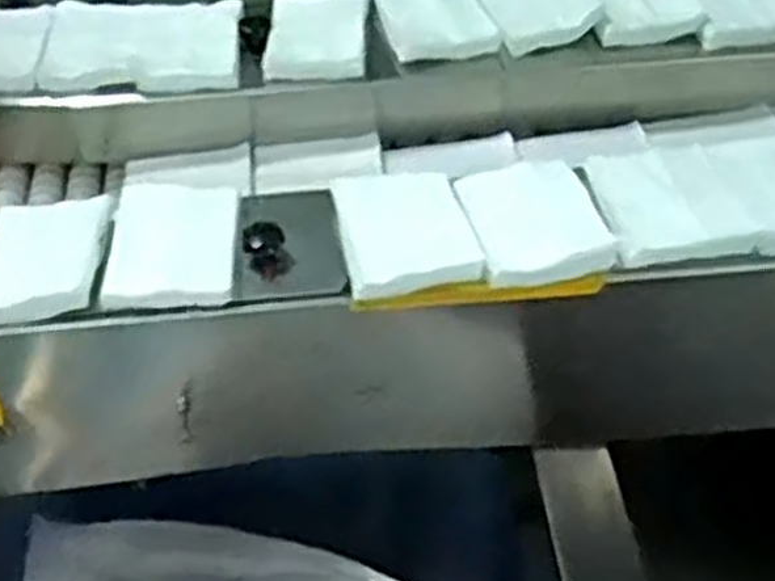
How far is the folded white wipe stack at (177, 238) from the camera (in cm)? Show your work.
Edge pixels: (109, 247), (235, 246)
Real span ≈ 7.1 cm
Span in pixels = √((235 - 109)² + (247 - 246)²) = 126 px
Focal length ≈ 1030 px
Depth = focal length × real span / span in pixels = 1030 × 7.1 / 126 = 58.0 cm
